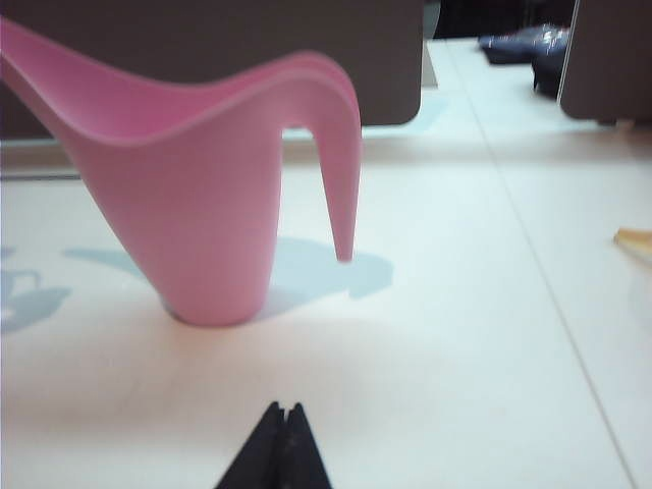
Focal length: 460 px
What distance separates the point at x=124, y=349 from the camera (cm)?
38.9 centimetres
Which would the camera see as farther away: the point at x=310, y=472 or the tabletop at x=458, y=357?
the tabletop at x=458, y=357
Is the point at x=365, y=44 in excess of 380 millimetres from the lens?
yes
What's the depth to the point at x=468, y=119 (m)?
0.789 metres
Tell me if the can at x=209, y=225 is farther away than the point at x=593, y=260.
no
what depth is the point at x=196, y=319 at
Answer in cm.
39.7 centimetres
